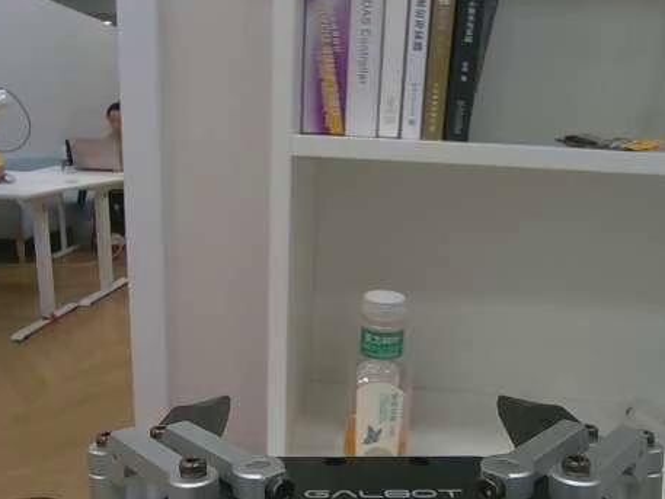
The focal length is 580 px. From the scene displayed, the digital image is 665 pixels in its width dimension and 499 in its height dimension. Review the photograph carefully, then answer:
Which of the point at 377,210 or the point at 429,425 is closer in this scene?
the point at 429,425

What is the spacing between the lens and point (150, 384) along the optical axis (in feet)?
2.721

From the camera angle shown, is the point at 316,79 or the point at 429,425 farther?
the point at 429,425

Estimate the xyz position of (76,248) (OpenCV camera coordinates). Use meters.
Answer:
(-2.037, -0.007, 4.569)

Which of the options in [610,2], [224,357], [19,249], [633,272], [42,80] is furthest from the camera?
[42,80]

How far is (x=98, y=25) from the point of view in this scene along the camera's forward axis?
5712 millimetres

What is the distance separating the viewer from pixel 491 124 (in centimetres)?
72.4

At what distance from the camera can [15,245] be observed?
4307 millimetres

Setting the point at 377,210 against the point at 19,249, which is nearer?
the point at 377,210

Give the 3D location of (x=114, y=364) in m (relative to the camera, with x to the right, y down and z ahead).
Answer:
(-0.986, 0.522, 2.571)

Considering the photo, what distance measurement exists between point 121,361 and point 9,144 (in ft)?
9.084

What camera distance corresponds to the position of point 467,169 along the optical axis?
2.410ft

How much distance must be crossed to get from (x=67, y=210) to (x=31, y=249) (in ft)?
1.459

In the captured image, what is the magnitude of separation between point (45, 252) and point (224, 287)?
2495mm

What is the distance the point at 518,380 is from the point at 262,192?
0.438 metres

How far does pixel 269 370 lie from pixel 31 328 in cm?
275.3

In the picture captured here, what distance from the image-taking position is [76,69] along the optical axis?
17.716 ft

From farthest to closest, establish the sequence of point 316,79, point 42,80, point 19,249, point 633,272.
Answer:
point 42,80 > point 19,249 > point 633,272 > point 316,79

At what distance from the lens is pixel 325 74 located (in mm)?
553

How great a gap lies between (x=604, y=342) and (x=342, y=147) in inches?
19.50

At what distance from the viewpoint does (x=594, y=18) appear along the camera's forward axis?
689mm

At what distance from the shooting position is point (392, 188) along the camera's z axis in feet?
2.449

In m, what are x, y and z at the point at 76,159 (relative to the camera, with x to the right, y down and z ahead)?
(-1.819, -0.638, 4.105)
